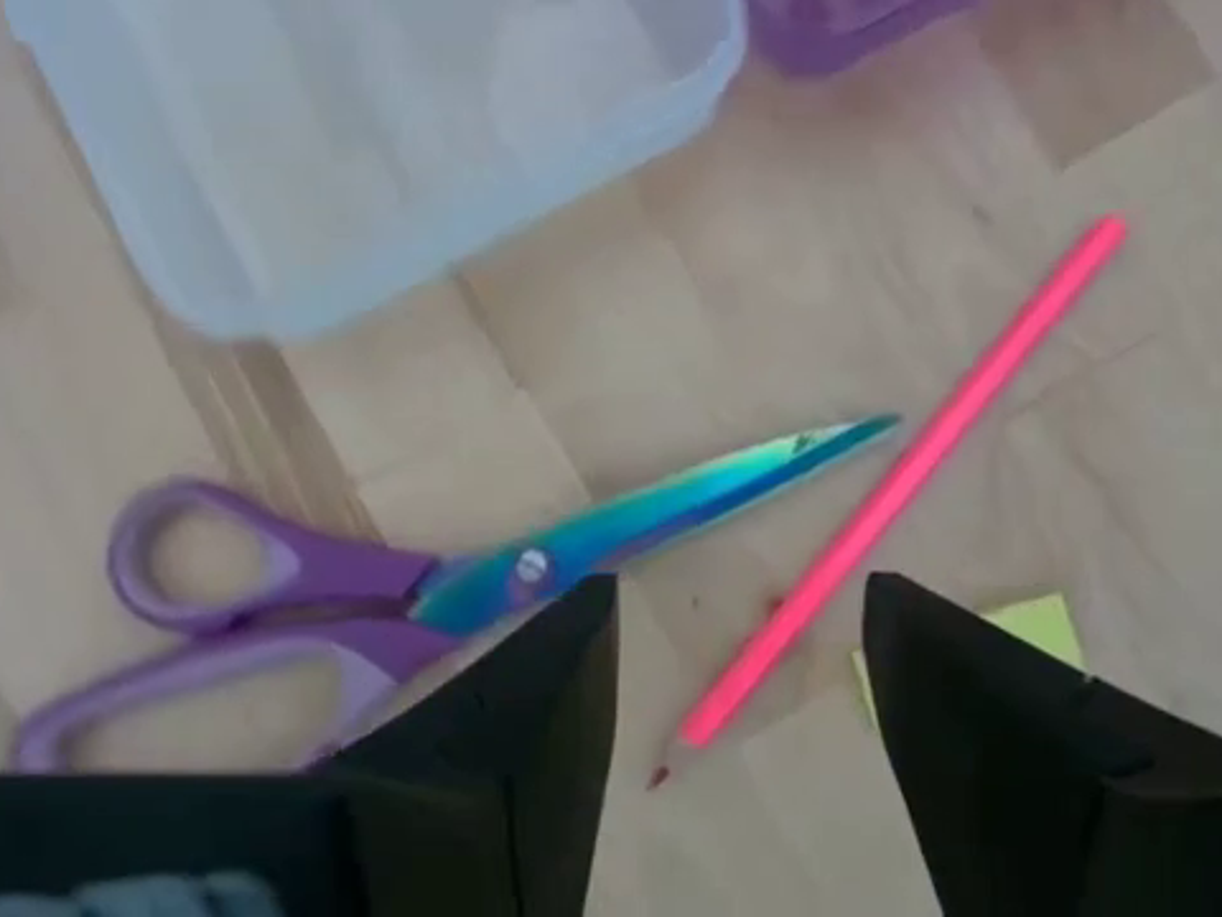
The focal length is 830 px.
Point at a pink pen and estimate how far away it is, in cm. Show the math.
Pixel: (899, 485)
Opposite edges: (652, 785), (1119, 220)
Apparent size = √((1119 − 652)² + (785 − 220)²) = 733 px
True size ≈ 17.7 cm
Depth = focal length × true size / apparent size = 830 × 17.7 / 733 = 20.0 cm
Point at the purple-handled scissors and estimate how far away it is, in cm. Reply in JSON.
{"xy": [416, 599], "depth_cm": 19.3}
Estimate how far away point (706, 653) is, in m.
0.20
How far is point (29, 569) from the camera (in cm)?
19.3
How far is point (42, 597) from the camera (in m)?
0.19
